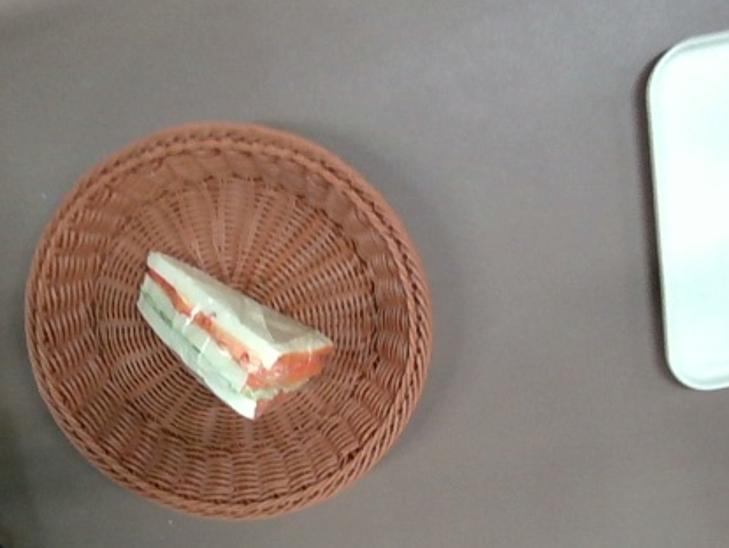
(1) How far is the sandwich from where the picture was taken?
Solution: 46.0 cm
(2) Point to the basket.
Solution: <101, 399>
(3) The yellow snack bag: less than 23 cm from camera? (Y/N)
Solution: can't see any yellow snack bag
